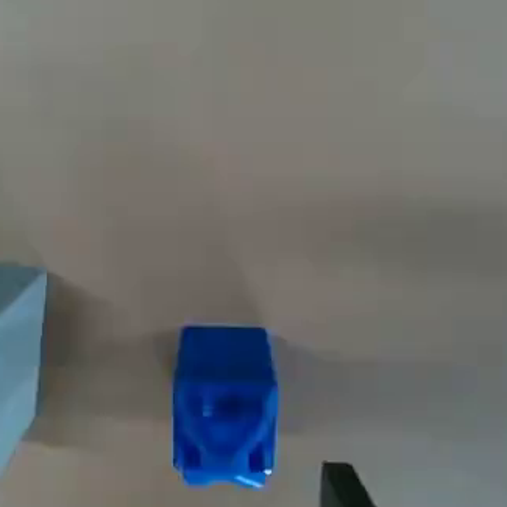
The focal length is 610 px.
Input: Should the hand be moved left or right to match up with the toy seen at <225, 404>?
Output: right
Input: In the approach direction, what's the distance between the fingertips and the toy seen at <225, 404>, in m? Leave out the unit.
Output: 0.100
